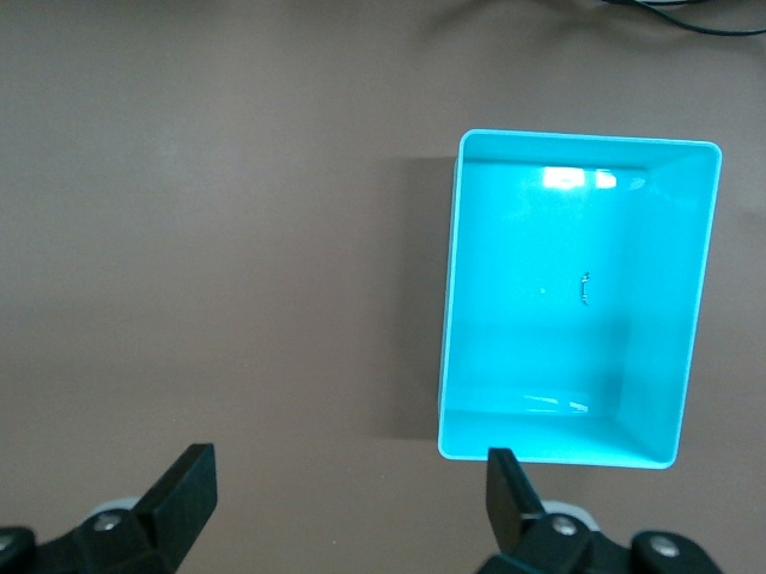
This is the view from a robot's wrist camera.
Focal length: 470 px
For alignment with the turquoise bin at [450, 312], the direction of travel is right.
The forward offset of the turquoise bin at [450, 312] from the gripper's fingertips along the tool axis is 28 cm.
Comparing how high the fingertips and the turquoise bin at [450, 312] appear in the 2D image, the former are lower.
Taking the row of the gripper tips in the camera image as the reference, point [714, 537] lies below it.
